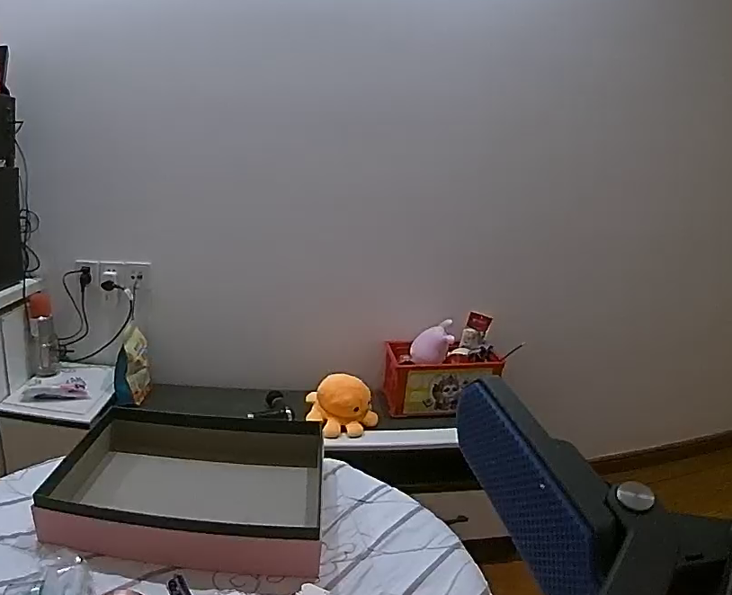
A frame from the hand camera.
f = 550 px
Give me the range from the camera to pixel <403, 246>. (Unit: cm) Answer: Depth: 167.4 cm.
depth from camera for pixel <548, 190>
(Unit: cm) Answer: Depth: 169.9 cm.
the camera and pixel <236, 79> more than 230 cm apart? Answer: no
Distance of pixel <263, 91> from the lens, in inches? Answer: 59.9 in or so.
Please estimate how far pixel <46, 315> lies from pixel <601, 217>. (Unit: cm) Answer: That's roughly 180.0 cm.
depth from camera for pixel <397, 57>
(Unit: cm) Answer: About 155.3 cm from the camera.
